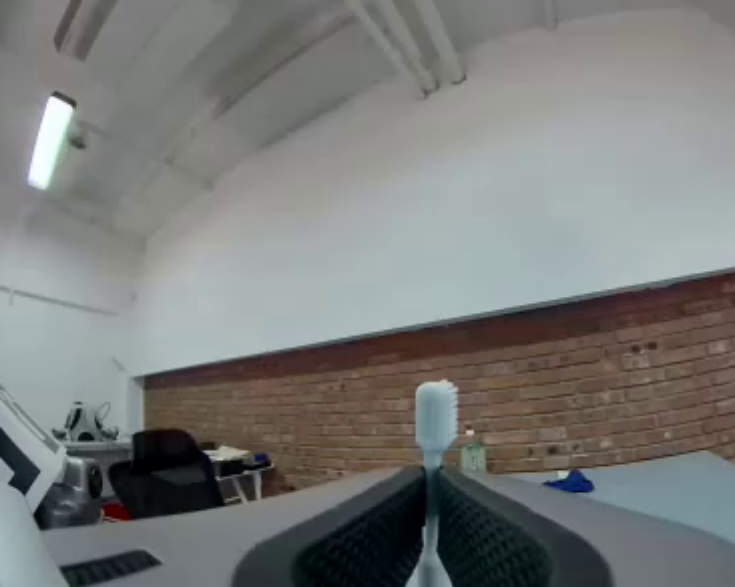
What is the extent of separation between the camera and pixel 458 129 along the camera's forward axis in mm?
1449

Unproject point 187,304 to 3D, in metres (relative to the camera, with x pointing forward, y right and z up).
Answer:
(2.593, -1.595, -0.079)

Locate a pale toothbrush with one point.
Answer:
[430, 567]

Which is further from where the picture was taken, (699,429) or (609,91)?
(609,91)

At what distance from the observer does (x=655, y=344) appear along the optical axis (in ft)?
2.79

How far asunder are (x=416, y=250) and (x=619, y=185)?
93.3cm

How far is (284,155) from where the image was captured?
7.471ft

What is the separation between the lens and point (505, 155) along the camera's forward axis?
1.27 metres

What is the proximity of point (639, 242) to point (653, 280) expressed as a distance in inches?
6.30

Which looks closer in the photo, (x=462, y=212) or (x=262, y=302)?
(x=462, y=212)

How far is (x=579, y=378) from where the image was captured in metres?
0.99

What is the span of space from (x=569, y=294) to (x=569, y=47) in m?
1.45

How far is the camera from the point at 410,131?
1626 mm

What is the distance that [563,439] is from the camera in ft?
3.18

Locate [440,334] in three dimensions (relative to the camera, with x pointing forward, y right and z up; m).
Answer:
(1.381, 0.340, -0.193)

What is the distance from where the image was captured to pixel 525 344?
1.15 metres

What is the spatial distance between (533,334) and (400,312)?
595mm
